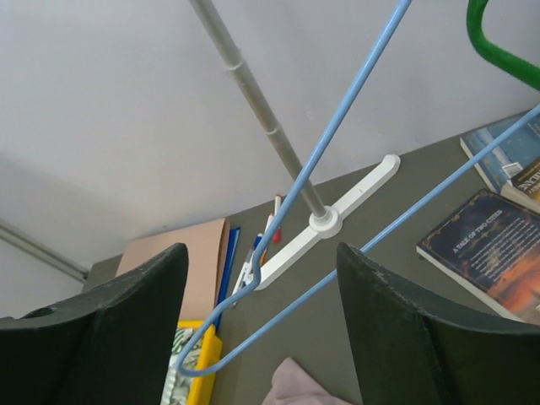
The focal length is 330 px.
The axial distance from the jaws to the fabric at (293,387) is two centimetres.
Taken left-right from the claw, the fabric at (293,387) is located four centimetres right.
